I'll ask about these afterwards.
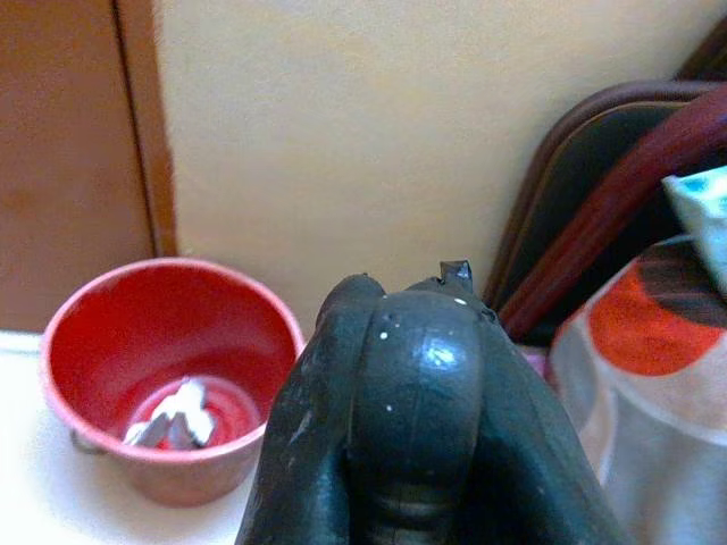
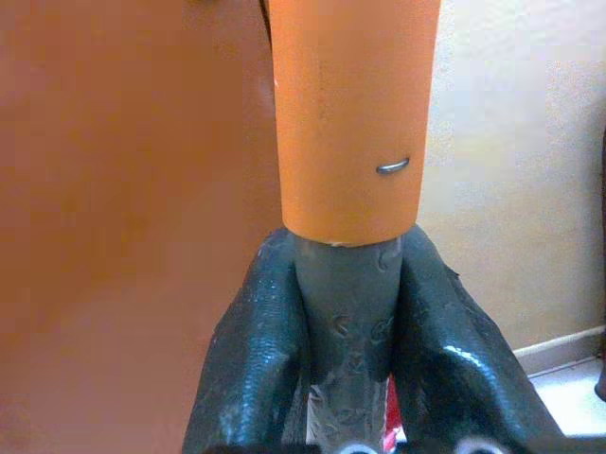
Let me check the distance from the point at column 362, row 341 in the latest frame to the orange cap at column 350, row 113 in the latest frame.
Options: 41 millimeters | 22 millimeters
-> 41 millimeters
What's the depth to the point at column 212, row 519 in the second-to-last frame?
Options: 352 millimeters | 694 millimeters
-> 694 millimeters
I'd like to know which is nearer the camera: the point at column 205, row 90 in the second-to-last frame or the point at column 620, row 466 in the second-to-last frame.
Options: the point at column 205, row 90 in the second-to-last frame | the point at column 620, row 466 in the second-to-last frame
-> the point at column 620, row 466 in the second-to-last frame
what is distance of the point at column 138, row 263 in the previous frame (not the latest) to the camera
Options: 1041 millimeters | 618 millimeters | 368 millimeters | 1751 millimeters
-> 618 millimeters
